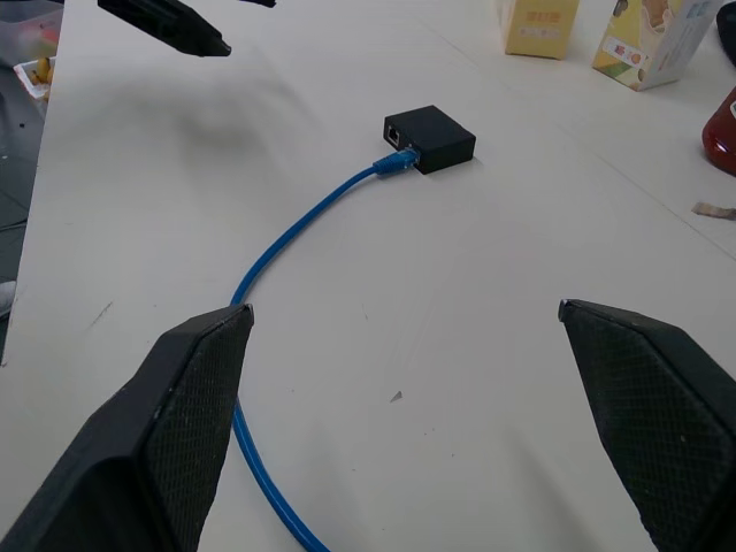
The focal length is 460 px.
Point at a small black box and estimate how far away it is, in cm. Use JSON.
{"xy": [426, 131], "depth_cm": 32.2}
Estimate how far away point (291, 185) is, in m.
0.301
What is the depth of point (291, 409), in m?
0.196
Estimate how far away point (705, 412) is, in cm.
6.0
